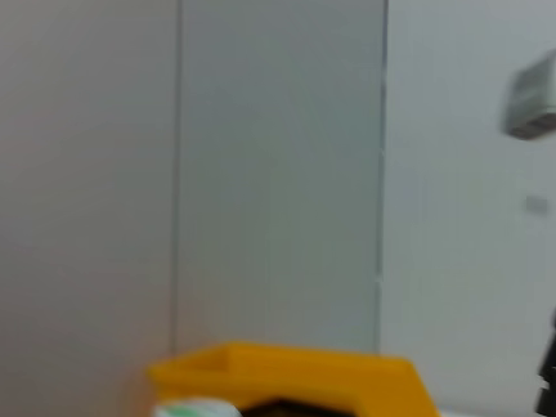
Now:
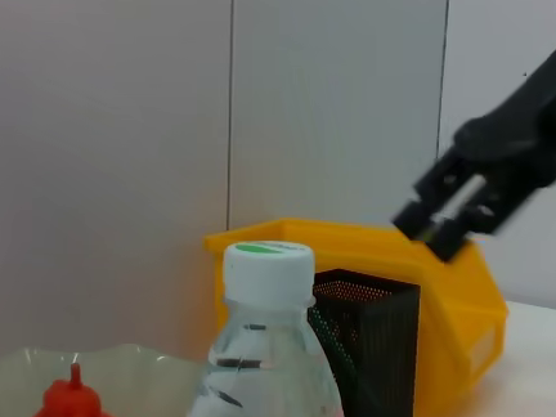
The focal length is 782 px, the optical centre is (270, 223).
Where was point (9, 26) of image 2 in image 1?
out of view
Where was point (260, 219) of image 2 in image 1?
[203, 344]
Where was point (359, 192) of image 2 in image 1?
[301, 311]
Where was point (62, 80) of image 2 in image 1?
[6, 222]
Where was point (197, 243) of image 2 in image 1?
[140, 372]
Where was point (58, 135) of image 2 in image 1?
[1, 275]
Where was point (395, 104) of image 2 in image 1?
[333, 225]
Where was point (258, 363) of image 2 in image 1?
out of view
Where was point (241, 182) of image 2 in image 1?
[183, 308]
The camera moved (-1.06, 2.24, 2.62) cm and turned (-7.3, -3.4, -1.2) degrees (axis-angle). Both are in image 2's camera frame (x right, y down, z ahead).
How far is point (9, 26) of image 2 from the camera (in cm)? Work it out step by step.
In image 1: out of view, so can't triangulate
Depth ≈ 50.6 cm
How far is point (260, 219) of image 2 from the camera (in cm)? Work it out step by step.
In image 1: (203, 344)
Lens distortion: small
Without the rotation = (203, 344) rotated by (7.3, 3.4, 1.2) degrees = (249, 242)
Disparity in y = 242 - 219 = 23 px
Pixels from centre = 242 - 223 = 19 px
Depth = (focal length × move down - pixels from centre × move ahead) / disparity = (782 × 2.24 - 19 × 2.62) / 23 = (1751.68 - 49.78) / 23 = 1701.9 / 23 = 74.0 cm
